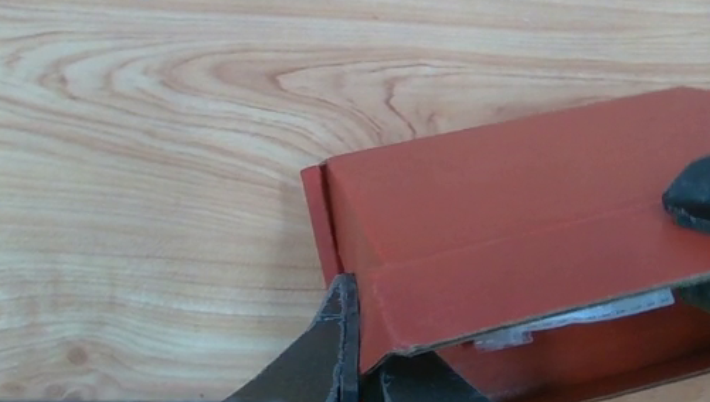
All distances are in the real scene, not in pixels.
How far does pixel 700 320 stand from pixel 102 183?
0.653 ft

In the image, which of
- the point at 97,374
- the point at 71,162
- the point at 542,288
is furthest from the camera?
the point at 71,162

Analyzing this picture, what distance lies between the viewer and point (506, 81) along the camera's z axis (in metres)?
0.227

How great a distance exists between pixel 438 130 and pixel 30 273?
0.138m

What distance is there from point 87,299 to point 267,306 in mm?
53

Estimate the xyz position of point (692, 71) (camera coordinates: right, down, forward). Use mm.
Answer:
(133, -51, 238)

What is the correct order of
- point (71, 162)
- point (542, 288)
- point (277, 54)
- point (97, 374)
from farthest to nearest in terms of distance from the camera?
point (277, 54)
point (71, 162)
point (97, 374)
point (542, 288)

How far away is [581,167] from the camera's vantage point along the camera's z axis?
13.2 centimetres

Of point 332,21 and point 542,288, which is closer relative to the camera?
point 542,288

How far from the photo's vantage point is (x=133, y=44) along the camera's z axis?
0.703ft

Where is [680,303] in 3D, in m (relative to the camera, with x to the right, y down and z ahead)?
(0.108, 0.034, 0.199)

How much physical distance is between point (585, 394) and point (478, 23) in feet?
0.455

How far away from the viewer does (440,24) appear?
0.232 meters

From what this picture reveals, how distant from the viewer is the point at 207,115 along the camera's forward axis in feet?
0.682

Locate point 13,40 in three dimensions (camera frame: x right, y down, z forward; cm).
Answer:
(-11.6, -5.4, 21.0)

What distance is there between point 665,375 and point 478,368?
58mm

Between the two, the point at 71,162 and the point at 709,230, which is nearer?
the point at 709,230

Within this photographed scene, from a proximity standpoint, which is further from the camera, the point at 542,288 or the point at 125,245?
the point at 125,245

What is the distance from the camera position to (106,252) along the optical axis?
7.39 inches

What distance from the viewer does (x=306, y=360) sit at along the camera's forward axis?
3.70 inches

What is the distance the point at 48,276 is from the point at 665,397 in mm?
195

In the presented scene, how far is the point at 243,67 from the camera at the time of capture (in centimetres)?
21.6

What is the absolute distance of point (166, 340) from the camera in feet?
0.592
